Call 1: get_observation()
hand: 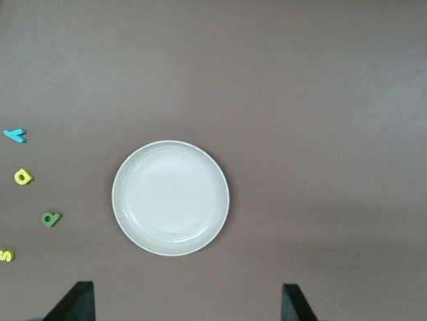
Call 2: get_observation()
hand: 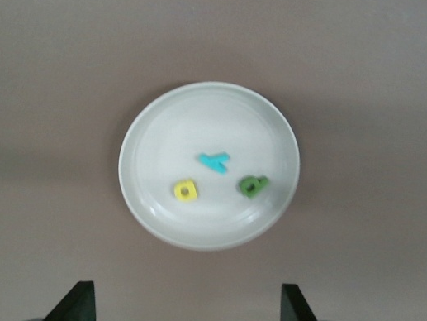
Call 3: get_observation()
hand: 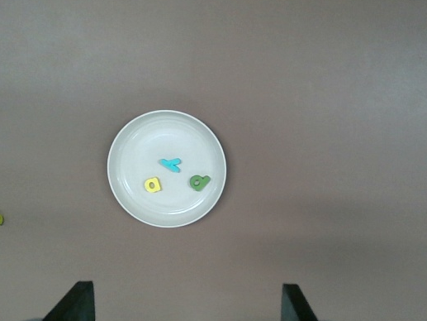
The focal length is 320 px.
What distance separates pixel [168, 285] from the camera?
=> 23.2 inches.
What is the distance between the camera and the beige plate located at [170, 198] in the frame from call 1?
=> 21.9 inches.
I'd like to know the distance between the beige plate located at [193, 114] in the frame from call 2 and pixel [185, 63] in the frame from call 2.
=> 2.1 inches.
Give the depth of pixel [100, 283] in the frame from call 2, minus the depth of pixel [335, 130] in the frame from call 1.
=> -4.6 inches.
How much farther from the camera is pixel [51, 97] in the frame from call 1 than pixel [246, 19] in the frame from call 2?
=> 9.0 inches.
